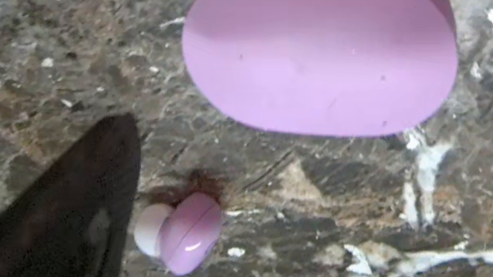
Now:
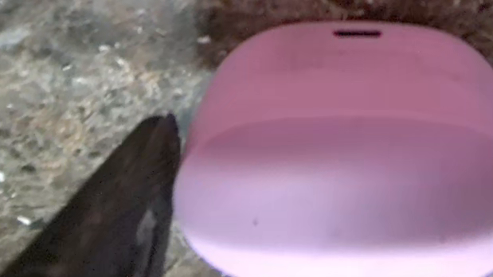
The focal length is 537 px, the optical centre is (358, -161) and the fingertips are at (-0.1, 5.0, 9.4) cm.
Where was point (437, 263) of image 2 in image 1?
[381, 98]
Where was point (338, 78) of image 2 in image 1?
out of view
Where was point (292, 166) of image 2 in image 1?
[267, 11]
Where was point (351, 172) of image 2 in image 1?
[311, 20]
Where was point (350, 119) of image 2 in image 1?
out of view
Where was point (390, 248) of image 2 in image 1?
[344, 85]
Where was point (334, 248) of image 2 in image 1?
[302, 83]
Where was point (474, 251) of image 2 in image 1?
[409, 89]
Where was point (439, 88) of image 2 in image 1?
out of view
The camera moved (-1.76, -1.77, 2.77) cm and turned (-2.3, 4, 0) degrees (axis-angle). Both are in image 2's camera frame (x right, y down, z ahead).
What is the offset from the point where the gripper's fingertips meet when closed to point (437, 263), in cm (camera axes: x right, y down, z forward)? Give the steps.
In image 1: (381, 98)
Lens distortion: small
Corrected for the turn = (381, 98) rotated by (2.3, -4, 0) degrees = (343, 72)
Parallax in y = 72 − 263 = -191 px
Pixels from centre = 72 − (-161) = 233 px
Depth = (focal length × move down − pixels from centre × move ahead) / parallax = (537 × (-1.77) − 233 × 2.77) / (-191) = (-950.49 − 645.41) / (-191) = -1595.9 / (-191) = 8.4 cm
Right of the camera ≈ 1.2 cm
Down from the camera ≈ 6.2 cm
Offset = (right, down, depth) − fingertips = (1.2, 6.2, 8.4) − (-0.1, 5.0, 9.4) = (1.3, 1.2, -1.0) cm
Between the fingers? yes
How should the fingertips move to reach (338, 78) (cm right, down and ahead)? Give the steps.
In image 1: out of view, so can't triangulate
Depth by eye ≈ 8.5 cm
Right of the camera ≈ -0.3 cm
Down from the camera ≈ 3.6 cm
Offset = (right, down, depth) − fingertips = (-0.3, 3.6, 8.5) − (-0.1, 5.0, 9.4) = (-0.2, -1.4, -0.9) cm
Between the fingers? maybe
